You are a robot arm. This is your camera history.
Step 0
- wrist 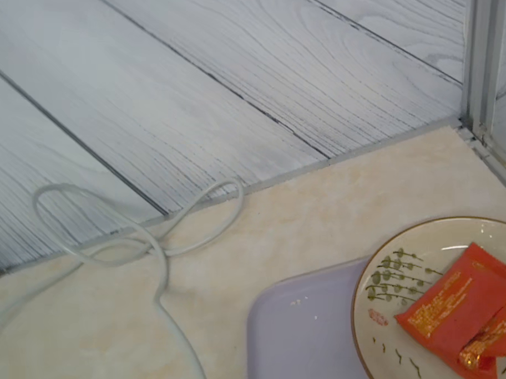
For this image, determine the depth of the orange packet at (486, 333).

22.9cm

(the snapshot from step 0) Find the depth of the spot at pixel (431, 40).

40.6cm

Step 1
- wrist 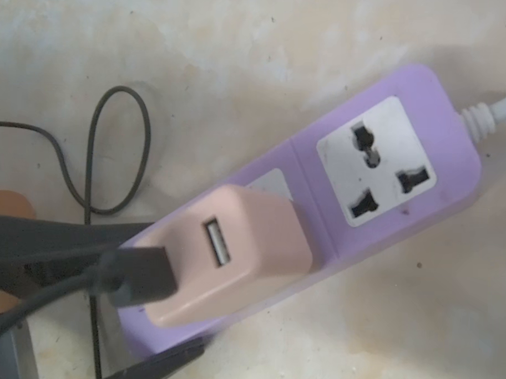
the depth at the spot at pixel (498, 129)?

12.7cm

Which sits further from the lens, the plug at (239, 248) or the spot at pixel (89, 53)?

the spot at pixel (89, 53)

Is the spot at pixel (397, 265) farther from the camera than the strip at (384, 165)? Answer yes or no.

yes

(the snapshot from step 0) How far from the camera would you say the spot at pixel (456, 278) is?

27.0cm

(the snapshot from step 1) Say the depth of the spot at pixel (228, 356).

17.6cm

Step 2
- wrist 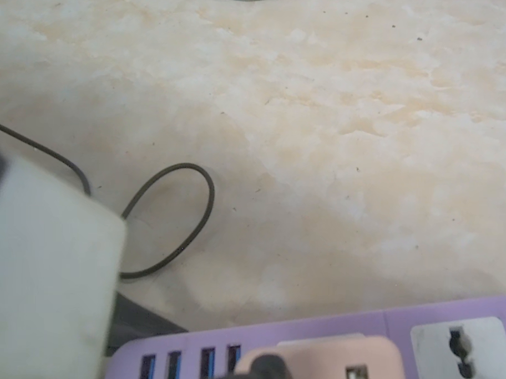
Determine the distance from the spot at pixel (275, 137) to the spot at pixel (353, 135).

4.4cm

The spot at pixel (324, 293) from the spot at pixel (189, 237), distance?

7.0cm

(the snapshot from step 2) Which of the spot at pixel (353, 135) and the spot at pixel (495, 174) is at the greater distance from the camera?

the spot at pixel (353, 135)

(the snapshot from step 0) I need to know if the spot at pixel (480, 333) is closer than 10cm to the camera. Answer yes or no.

no

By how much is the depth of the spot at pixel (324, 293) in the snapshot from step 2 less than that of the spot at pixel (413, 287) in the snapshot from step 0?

12.9cm

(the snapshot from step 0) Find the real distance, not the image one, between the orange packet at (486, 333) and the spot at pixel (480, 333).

0.4cm

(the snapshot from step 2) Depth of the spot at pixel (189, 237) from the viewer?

18.9cm

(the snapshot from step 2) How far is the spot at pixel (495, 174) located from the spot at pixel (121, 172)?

20.0cm

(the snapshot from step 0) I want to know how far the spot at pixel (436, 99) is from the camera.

43.8cm

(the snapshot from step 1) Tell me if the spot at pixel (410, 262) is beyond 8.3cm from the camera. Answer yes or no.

yes

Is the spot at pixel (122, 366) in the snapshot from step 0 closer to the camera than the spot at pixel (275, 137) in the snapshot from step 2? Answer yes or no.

no

